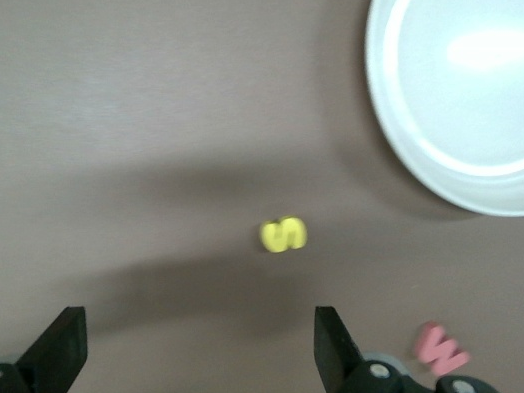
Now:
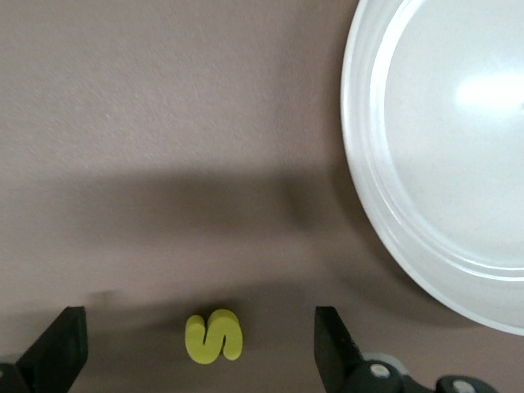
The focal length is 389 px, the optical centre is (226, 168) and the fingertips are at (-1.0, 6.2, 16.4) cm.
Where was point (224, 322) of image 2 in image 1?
[290, 222]
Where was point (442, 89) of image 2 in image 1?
[437, 46]
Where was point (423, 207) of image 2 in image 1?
[437, 140]
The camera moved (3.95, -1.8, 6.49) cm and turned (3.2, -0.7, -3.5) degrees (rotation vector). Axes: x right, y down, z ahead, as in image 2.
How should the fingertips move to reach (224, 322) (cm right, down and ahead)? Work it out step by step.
In image 1: (290, 222)
Lens distortion: small
With the camera's turn undone = (290, 222) rotated by (-3.2, 0.7, 3.5) degrees = (291, 248)
Parallax in y = 248 − 322 = -74 px
Pixels from centre = 248 − 168 = 80 px
Depth = (focal length × move down − pixels from centre × move ahead) ÷ parallax = (389 × (-1.8) − 80 × 6.49) ÷ (-74) = (-700.2 − 519.2) ÷ (-74) = -1219.4 ÷ (-74) = 16.5 cm
Right of the camera = (x − centre x) × depth ÷ focal length = (224 − 226) × 16.5 ÷ 389 = -0.1 cm
Down from the camera = (y − centre y) × depth ÷ focal length = (322 − 168) × 16.5 ÷ 389 = 6.5 cm
From the fingertips = (right, down, depth) − fingertips = (-0.1, 6.5, 16.5) − (-1.0, 6.2, 16.4) = (0.9, 0.3, 0.1) cm
If I closed now, would that point be between the fingertips? yes
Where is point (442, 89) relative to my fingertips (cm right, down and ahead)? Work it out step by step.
In image 1: (437, 46)
Lens distortion: small
With the camera's turn undone = (437, 46) rotated by (-3.2, 0.7, 3.5) degrees = (446, 82)
Parallax in y = 82 − 89 = -7 px, too small to triangulate
Depth by eye ≈ 17.8 cm
Right of the camera = (x − centre x) × depth ÷ focal length = (442 − 226) × 17.8 ÷ 389 = 9.9 cm
Down from the camera = (y − centre y) × depth ÷ focal length = (89 − 168) × 17.8 ÷ 389 = -3.6 cm
From the fingertips = (right, down, depth) − fingertips = (9.9, -3.6, 17.8) − (-1.0, 6.2, 16.4) = (10.9, -9.8, 1.4) cm
If I closed now, would that point be between the fingertips? no
